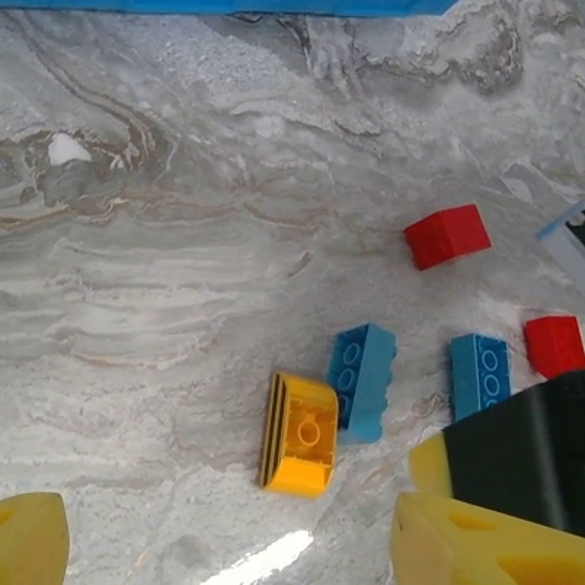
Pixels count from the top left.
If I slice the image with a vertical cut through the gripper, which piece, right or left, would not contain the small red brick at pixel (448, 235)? left
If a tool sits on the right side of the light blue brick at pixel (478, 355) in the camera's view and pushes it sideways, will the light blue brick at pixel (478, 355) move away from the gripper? no
